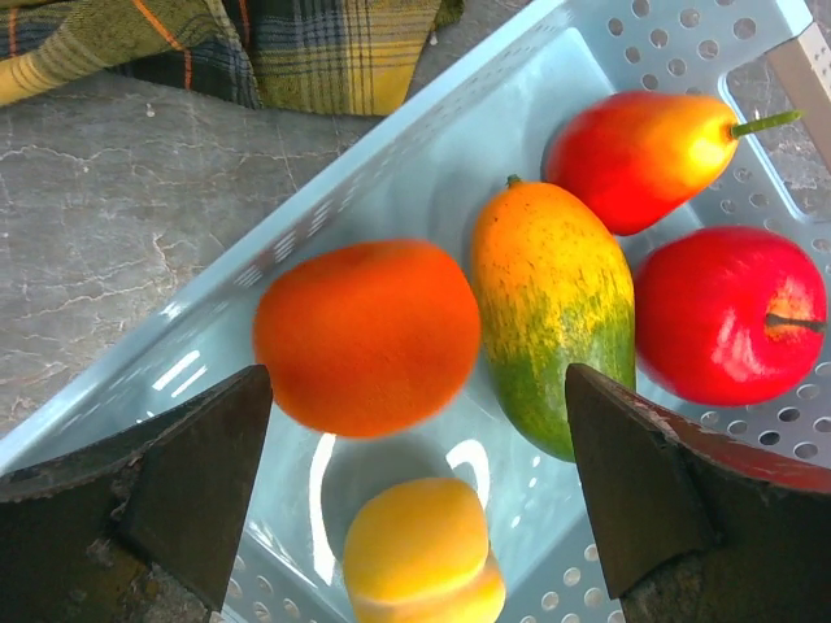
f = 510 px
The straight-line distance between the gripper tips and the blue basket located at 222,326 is ninety-four millimetres.
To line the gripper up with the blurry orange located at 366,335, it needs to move fourteen millimetres to the left.
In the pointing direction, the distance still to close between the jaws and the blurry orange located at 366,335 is seven millimetres.
